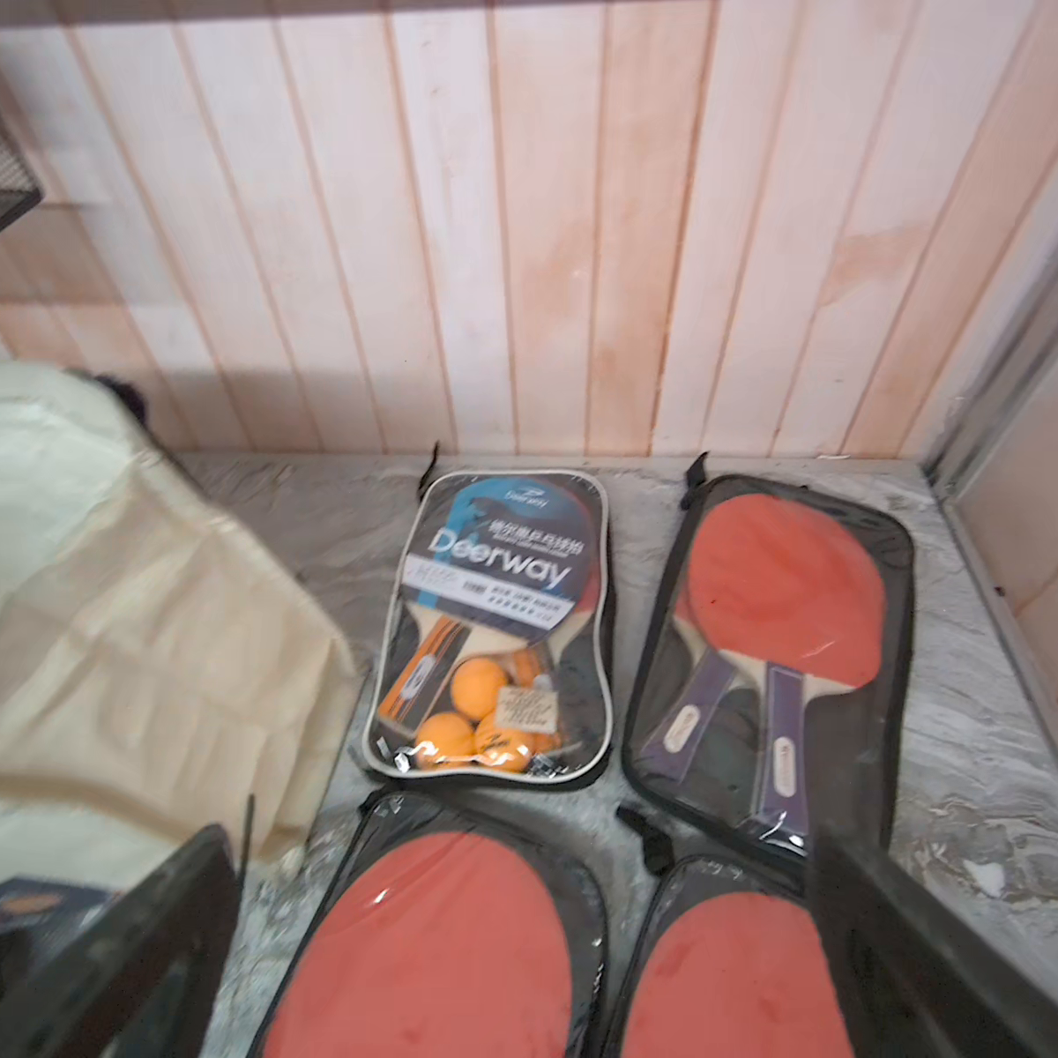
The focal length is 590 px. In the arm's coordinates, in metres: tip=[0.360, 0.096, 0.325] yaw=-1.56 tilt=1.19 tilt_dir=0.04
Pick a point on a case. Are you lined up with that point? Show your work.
Case: at (495, 674)
Where the gripper would land if it went straight down: (576, 1023)
Gap right in the picture ≈ -0.050 m
Gap up in the picture ≈ 0.181 m
Picture right, in the arm's axes = (cos(yaw), sin(yaw)) = (cos(-1.56), sin(-1.56)) = (0.011, -1.000)
Picture up, in the arm's axes = (-sin(yaw), cos(yaw)) = (1.000, 0.011)
Move = gap right × picture right + gap up × picture up = -0.050 × (0.011, -1.000) + 0.181 × (1.000, 0.011) = (0.180, 0.052) m
Goal = tip + move = (0.360, 0.096) + (0.180, 0.052) = (0.540, 0.148) m
Length of the move = √(0.180² + 0.052²) = 0.187 m
Lined up (within 0.02 m)? 0.187 ≥ 0.02, so no
